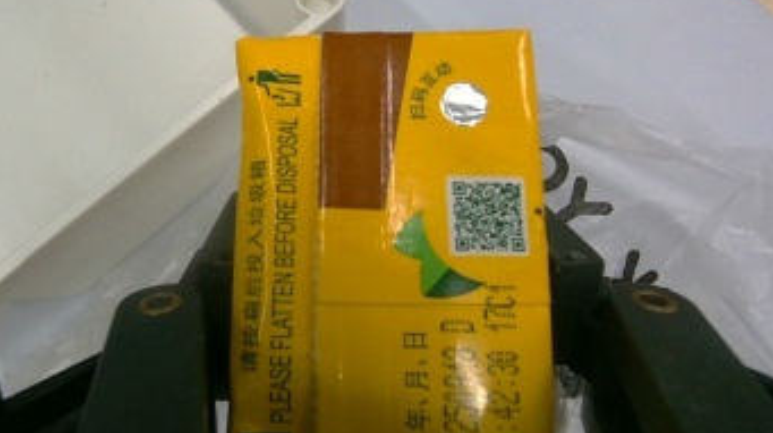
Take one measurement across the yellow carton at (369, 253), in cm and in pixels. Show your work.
Physical size ≈ 4.5 cm
Opposite edges: (236, 253), (545, 253)
Size in the image = 545 − 236 = 309 px
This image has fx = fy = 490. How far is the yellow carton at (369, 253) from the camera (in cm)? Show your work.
Depth = focal length × physical size ÷ size in the image = 490 × 4.5 ÷ 309 = 7.1 cm
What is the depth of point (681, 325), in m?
0.067
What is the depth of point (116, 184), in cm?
16.6
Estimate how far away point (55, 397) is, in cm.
6.5
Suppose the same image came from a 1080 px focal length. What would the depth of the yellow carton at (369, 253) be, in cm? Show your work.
Depth = focal length × physical size ÷ size in the image = 1080 × 4.5 ÷ 309 = 15.7 cm
